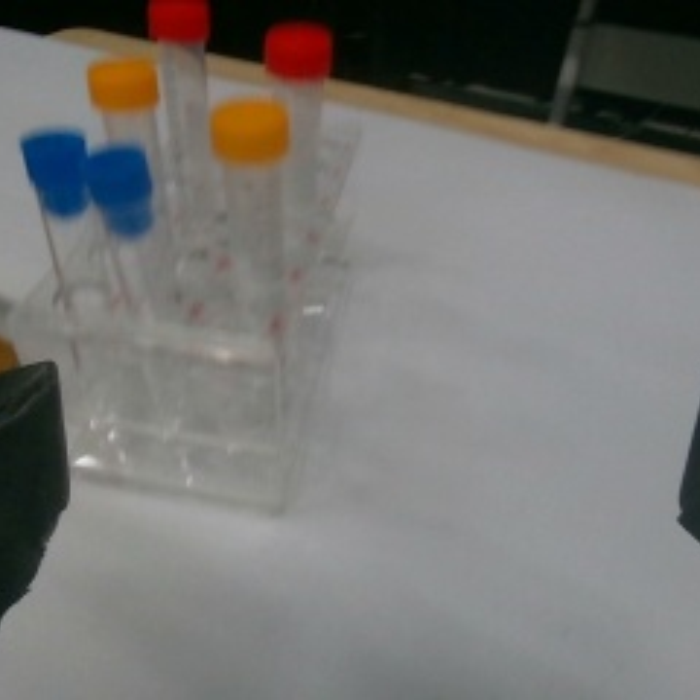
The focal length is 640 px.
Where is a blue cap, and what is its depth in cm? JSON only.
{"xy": [53, 150], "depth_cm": 15.7}
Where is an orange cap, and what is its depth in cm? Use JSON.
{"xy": [121, 80], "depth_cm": 18.5}
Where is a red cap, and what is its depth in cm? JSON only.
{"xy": [298, 39], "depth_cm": 19.4}
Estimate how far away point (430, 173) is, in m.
0.407
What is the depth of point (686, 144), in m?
1.857
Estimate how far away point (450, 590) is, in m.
0.194
